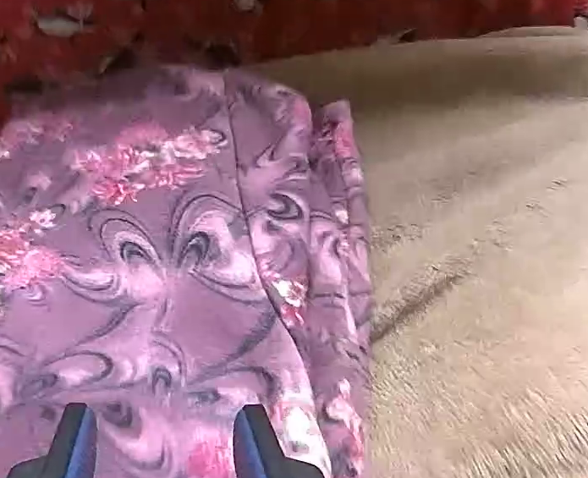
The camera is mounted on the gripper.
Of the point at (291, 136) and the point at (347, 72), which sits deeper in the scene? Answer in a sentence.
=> Of the two, the point at (291, 136) and the point at (347, 72), the farther is the point at (347, 72).
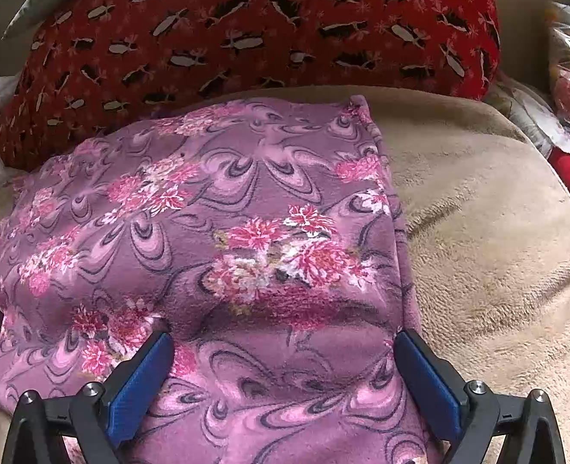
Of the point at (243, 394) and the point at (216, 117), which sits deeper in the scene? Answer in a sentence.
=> Of the two, the point at (243, 394) and the point at (216, 117), the farther is the point at (216, 117).
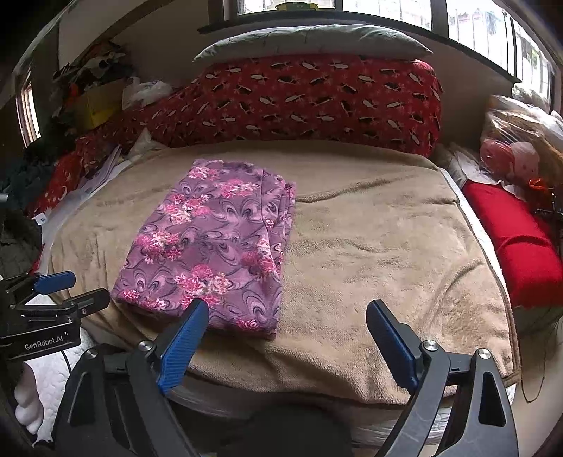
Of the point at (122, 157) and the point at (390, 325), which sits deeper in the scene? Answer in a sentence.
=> Of the two, the point at (122, 157) and the point at (390, 325), the farther is the point at (122, 157).
